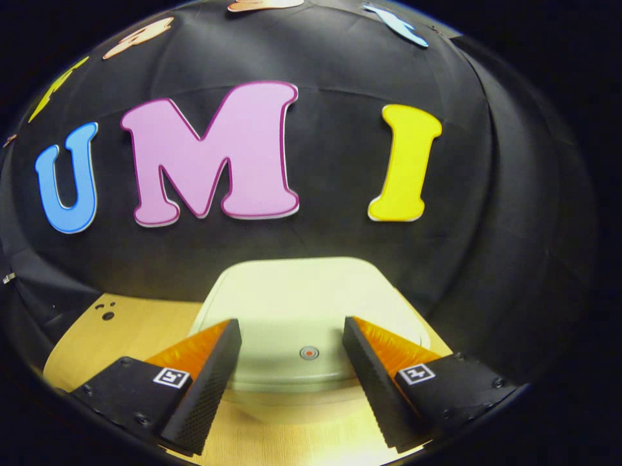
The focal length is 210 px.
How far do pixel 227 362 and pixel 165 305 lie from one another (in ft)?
1.987

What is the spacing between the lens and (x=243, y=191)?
354mm

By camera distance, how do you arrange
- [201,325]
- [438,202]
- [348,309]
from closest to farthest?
[201,325], [348,309], [438,202]

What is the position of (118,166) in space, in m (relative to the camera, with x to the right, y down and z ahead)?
(-0.378, -0.161, 0.260)

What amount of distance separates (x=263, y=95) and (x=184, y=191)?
0.795ft

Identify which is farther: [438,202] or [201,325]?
[438,202]

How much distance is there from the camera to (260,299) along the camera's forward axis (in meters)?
0.200

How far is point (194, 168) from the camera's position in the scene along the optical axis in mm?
311

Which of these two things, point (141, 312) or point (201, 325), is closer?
point (201, 325)

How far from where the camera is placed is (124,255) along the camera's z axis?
371 millimetres

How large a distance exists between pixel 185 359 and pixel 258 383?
0.061m

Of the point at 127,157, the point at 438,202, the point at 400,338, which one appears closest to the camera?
the point at 400,338

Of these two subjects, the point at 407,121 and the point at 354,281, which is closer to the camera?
the point at 354,281

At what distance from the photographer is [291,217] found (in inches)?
15.93

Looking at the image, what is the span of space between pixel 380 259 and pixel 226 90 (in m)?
0.542

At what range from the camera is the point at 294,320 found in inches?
6.72

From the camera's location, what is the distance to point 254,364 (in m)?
0.119

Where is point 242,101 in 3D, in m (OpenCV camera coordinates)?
(-0.106, -0.254, 0.273)

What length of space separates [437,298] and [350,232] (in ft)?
1.701

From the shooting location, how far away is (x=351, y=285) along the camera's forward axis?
0.742ft

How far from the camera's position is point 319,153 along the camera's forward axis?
349mm

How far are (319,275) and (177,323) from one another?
1.563 ft

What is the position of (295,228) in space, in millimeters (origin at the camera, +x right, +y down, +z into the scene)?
(-30, -10, 420)
